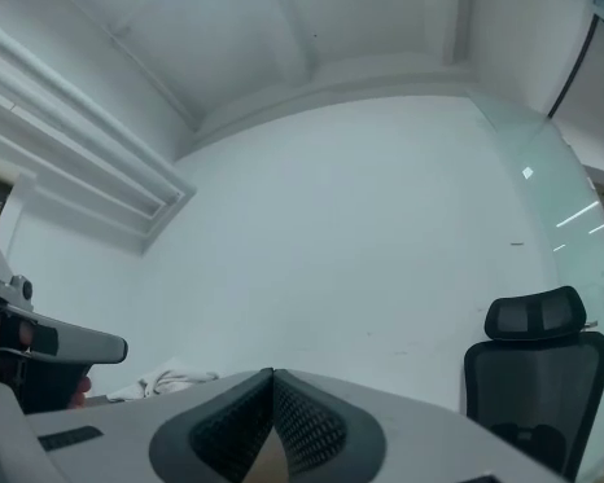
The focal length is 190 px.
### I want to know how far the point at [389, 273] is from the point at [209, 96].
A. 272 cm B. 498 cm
A

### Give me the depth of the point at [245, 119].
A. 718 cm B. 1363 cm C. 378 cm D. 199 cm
D

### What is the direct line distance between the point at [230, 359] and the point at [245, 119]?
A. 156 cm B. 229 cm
B

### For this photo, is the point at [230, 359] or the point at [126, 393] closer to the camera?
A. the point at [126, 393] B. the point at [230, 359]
A

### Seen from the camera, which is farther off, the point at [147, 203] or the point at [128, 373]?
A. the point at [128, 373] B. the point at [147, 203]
B

